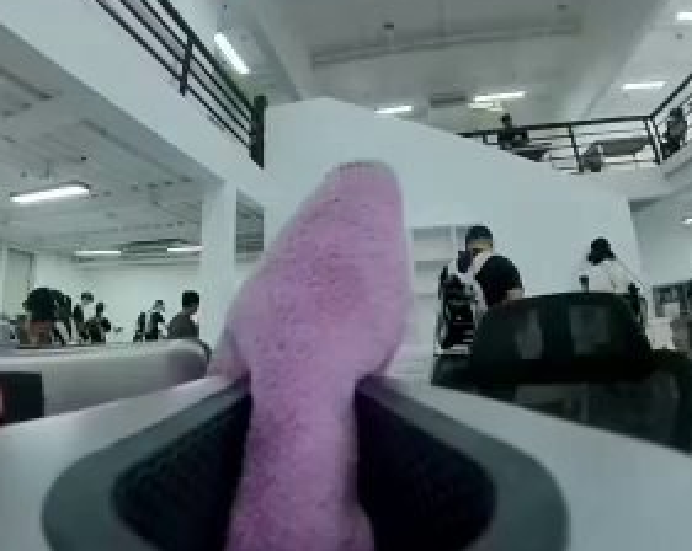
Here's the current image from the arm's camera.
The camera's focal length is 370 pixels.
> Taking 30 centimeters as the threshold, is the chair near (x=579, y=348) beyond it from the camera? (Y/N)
Y.
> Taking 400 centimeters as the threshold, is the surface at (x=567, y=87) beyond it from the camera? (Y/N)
Y.
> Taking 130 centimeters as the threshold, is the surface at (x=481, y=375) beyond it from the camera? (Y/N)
N.
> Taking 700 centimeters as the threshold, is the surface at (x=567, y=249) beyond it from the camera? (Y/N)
N.
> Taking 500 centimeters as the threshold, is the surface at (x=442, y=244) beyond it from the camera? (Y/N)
N.
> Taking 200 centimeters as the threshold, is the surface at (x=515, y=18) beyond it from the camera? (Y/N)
Y.
